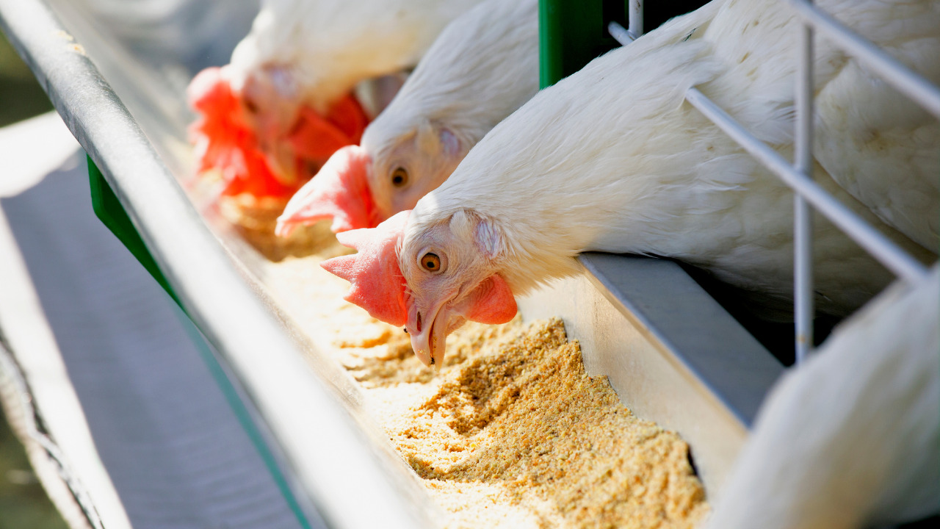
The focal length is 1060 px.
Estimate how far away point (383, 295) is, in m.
0.601
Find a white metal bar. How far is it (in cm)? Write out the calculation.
Position in the image: (799, 203)
Edge pixels: (802, 361), (805, 24)
Size in pixels = √((805 - 802)² + (361 - 24)²) = 337 px
Real size ≈ 13.0 cm
Depth = focal length · real size / size in pixels = 1060 · 13.0 / 337 = 40.9 cm
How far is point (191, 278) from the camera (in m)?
0.423
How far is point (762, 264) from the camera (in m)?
0.516
